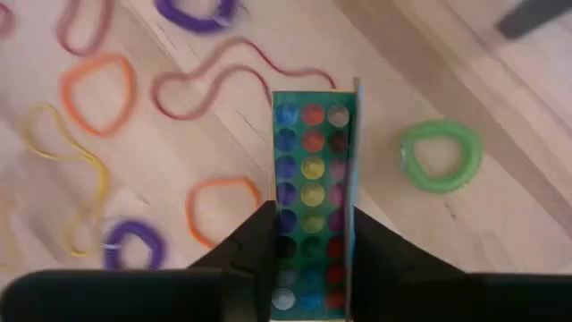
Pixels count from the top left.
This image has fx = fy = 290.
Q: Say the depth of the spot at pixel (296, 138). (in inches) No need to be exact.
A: 4 inches
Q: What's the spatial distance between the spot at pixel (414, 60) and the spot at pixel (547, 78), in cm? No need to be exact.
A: 8 centimeters
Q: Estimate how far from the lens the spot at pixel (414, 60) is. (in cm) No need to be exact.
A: 19 centimeters
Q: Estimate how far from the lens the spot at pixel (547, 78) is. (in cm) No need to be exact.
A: 18 centimeters
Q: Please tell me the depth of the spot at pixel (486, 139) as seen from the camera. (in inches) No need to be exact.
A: 7 inches
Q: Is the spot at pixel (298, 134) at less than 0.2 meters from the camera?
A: yes
